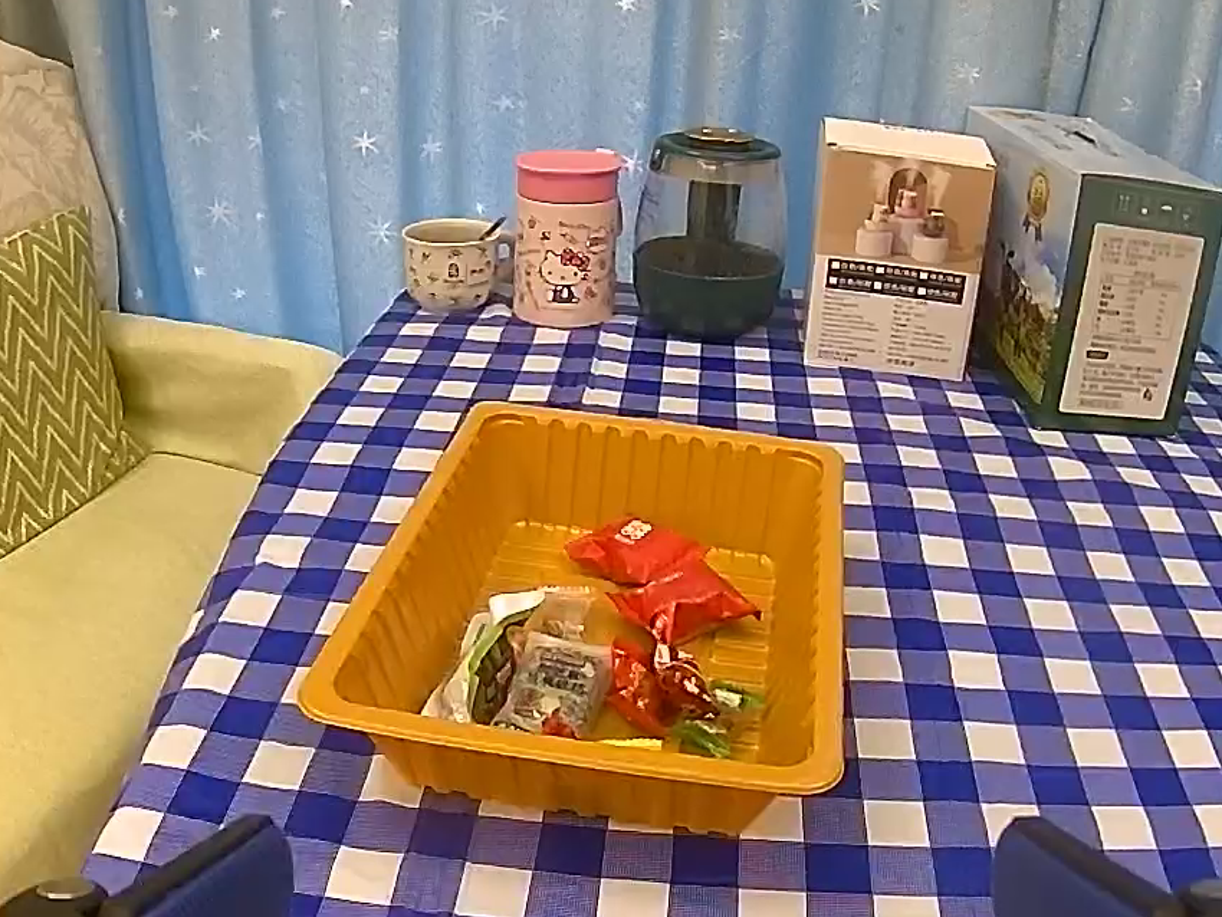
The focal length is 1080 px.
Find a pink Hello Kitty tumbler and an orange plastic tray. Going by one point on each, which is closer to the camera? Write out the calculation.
Pink Hello Kitty tumbler: pixel (565, 190), depth: about 84.4 cm
Orange plastic tray: pixel (516, 482), depth: about 63.2 cm
Compare the depths: 63.2 < 84.4
Closer to the camera: orange plastic tray
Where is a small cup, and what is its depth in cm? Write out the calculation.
Position in the image: (453, 262)
Opposite edges: (404, 265), (508, 265)
Size in pixels = 508 - 404 = 104 px
Actual size: about 9.1 cm
Depth = focal length * actual size / size in pixels = 1080 * 9.1 / 104 = 94.5 cm
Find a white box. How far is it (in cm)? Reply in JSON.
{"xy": [900, 196], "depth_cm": 77.7}
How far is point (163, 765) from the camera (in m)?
0.459
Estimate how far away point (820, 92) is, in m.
1.066
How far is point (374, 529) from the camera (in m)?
0.628
